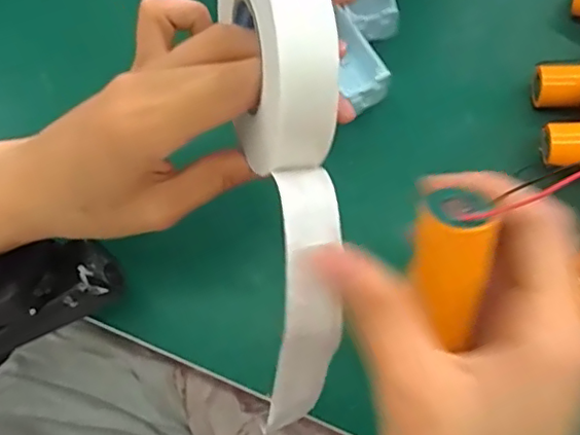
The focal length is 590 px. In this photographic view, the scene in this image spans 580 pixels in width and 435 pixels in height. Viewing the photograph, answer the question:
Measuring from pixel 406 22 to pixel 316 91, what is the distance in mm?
178

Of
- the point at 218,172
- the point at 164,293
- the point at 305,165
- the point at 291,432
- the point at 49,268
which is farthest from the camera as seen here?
the point at 291,432

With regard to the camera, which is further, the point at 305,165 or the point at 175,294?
the point at 175,294

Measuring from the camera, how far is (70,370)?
466 millimetres

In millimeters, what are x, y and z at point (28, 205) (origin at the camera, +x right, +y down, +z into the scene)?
(-100, -5, 241)

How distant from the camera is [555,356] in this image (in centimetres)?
15.2

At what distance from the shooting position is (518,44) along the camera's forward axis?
32.4cm

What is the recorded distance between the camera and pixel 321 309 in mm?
198

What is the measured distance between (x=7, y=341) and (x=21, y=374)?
0.197 metres

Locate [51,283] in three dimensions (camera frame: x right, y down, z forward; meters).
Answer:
(-0.103, 0.028, 0.273)

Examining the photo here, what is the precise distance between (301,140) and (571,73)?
0.596 ft

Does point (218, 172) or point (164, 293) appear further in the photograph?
point (164, 293)

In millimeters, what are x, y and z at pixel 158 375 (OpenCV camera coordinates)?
(-97, 119, 465)

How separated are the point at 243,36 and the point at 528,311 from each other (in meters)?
0.139

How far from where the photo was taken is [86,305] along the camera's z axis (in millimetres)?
279

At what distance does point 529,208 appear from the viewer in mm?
171

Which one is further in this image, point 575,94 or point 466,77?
point 466,77

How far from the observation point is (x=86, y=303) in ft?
0.911

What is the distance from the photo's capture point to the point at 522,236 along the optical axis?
17.0 centimetres

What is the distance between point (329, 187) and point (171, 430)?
0.315m

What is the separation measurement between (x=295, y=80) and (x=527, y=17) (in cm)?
21.1

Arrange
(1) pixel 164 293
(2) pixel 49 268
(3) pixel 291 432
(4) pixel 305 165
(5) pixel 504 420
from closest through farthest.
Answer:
1. (5) pixel 504 420
2. (4) pixel 305 165
3. (2) pixel 49 268
4. (1) pixel 164 293
5. (3) pixel 291 432

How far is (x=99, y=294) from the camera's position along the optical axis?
276 millimetres
